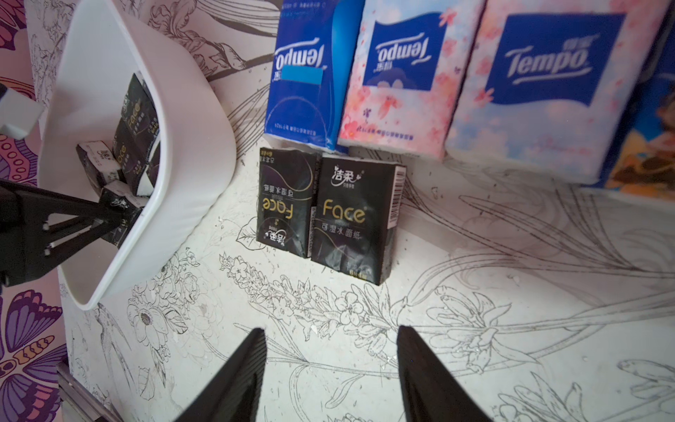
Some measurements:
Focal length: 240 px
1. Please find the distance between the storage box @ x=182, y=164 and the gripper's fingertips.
About 13.4 cm straight-line.
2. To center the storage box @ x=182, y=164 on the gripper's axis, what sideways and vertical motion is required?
Shift 9.6 cm to the left and 4.3 cm up.
